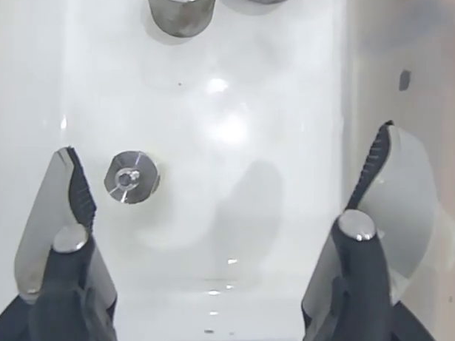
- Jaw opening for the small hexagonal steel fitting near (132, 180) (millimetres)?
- Around 24 mm
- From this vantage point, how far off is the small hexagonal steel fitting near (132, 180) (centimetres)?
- Around 16.3 cm
